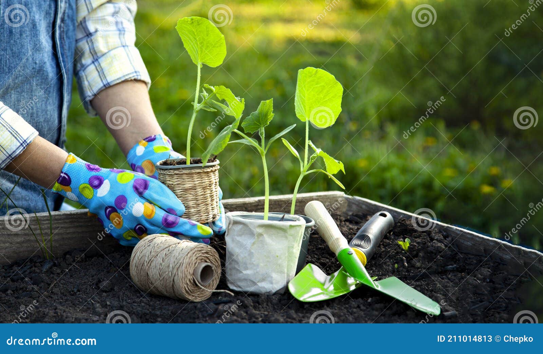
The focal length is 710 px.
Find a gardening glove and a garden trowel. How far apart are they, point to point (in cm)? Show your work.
Gardening glove: at (126, 202), depth ≈ 94.6 cm
Garden trowel: at (350, 268), depth ≈ 88.5 cm
Gap across the image ≈ 30.1 cm
Depth gap = 94.6 − 88.5 = 6.1 cm
Total distance = √(gap across the image² + depth gap²) = √(30.1² + 6.1²) = 30.7 cm
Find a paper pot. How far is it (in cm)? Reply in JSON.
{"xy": [262, 250], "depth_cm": 86.3}
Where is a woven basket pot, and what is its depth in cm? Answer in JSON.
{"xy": [194, 189], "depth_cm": 93.6}
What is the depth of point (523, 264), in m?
0.943
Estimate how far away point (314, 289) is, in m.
0.866
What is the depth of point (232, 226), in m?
0.876
